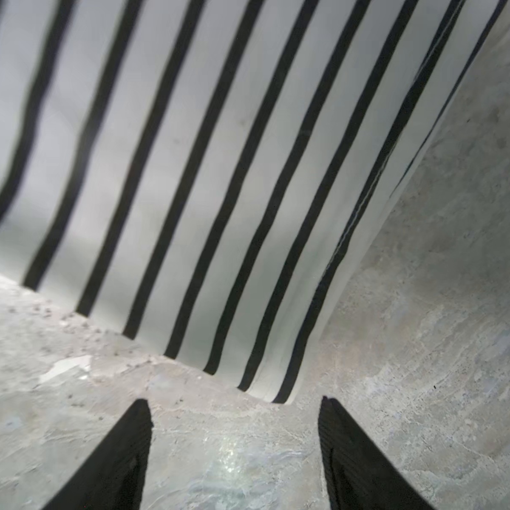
Depth-wise, along the approach, the striped cloth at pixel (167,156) lies in front of the fingers by 0.053 m.
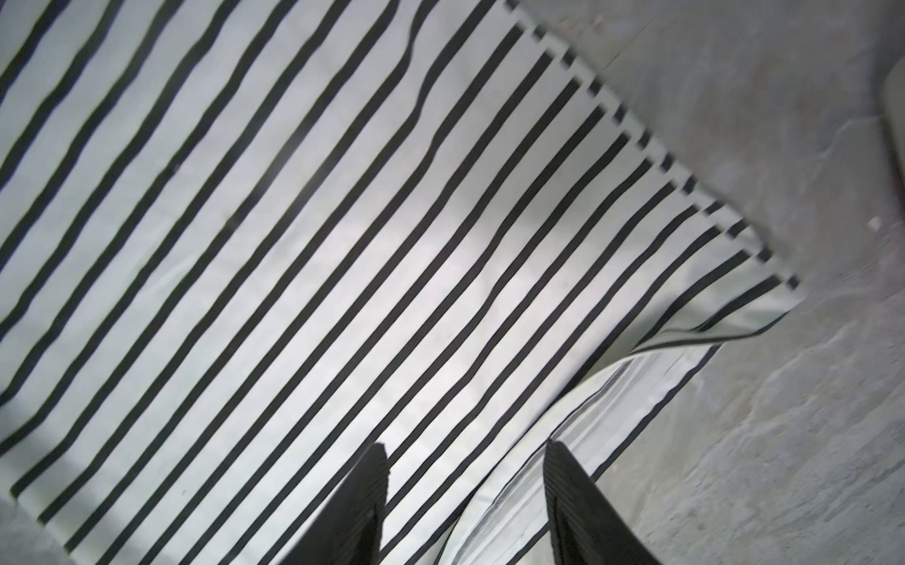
Depth-wise, along the approach, the striped cloth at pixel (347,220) lies in front of the fingers by 0.102 m.
